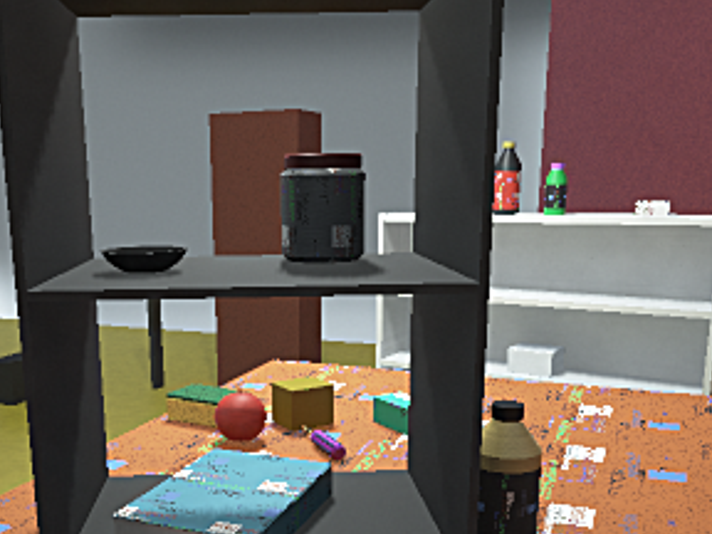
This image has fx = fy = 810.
Query: What's the range from the camera to the block at [302, 404]? Roughly is fine. Tell me briefly.
Result: I'd estimate 115 cm.
Query: distance camera pixel [532, 522]
Roughly is fine. Tell me briefly.
Result: Estimated at 77 cm.
Query: Pick the farther one: the book at [223, 510] or pixel [414, 381]. Tell me briefly.
Result: That's pixel [414, 381].
Query: Tell me how far into the scene pixel [475, 295] sits, measured from the camera. Roughly is fine. Tell me briefly.
Result: 68 cm or so.
Query: Tell me if pixel [184, 512] is nearer to the camera than 100 cm. Return a boolean.
Result: True
Query: What's the depth to the bottle at [508, 483]? Roughly is fine. Tell me briefly.
Result: It's about 75 cm away.
Query: How much farther from the camera is pixel [419, 372] than pixel [456, 105]? Roughly is fine. Tell me briefly.
Result: 15 cm behind.
Query: Taking the jar at [322, 206] as the reference, how far behind it is pixel [698, 423] in depth? Roughly is fine. Tell me briefly.
Result: 39 cm behind.
